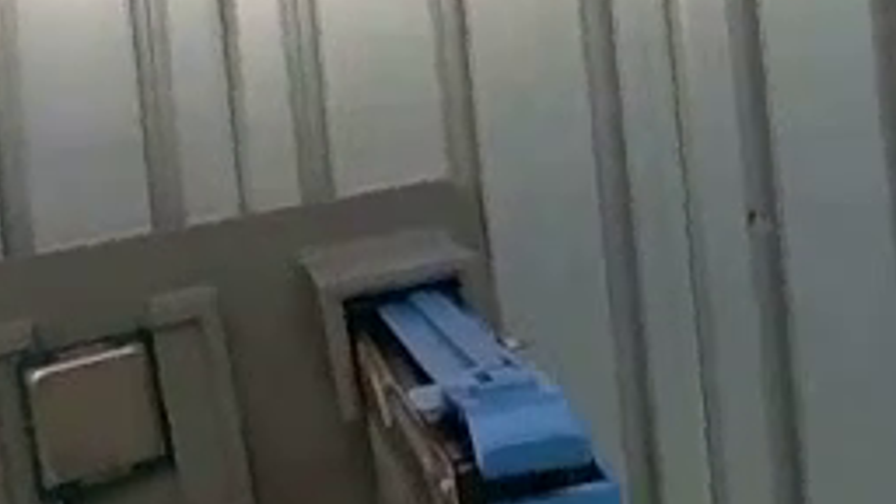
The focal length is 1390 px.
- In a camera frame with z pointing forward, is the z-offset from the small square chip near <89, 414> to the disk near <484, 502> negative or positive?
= negative
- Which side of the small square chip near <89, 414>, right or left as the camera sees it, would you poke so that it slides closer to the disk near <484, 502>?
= left
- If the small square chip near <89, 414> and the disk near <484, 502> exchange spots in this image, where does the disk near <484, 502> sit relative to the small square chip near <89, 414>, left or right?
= left
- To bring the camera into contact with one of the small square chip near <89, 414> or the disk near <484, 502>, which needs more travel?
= the small square chip
